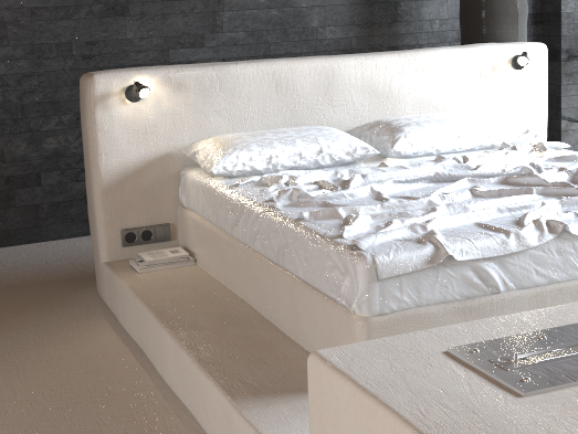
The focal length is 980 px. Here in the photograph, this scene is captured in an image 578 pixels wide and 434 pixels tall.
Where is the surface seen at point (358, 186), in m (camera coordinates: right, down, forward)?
(0.29, -0.13, 4.11)

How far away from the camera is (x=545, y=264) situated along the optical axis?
329 centimetres

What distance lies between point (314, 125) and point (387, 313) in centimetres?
209

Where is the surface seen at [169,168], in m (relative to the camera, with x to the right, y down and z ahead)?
(-0.58, -0.24, 4.77)

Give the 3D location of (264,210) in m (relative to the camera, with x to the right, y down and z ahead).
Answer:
(-0.09, -0.03, 3.77)

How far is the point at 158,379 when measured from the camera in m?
3.79

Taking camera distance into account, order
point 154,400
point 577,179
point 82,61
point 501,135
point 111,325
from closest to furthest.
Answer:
point 154,400 < point 577,179 < point 111,325 < point 501,135 < point 82,61

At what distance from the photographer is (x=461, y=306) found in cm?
318

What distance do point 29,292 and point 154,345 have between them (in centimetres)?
137

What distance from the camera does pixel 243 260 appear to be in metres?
4.00

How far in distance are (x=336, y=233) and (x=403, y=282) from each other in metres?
0.34

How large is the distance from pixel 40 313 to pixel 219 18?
8.09ft

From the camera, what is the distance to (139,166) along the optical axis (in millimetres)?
4705

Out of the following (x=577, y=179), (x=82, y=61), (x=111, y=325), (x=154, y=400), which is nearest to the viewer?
(x=154, y=400)

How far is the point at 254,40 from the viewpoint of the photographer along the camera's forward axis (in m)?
6.37

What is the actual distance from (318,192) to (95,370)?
1131 mm

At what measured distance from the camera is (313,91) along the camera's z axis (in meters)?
4.99

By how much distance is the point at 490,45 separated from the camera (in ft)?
17.6

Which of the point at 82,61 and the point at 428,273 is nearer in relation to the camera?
the point at 428,273

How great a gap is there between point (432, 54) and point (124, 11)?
78.1 inches

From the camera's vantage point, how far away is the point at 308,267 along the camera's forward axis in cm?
340

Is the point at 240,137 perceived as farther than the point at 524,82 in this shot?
No

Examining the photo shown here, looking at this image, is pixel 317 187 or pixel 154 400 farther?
pixel 317 187
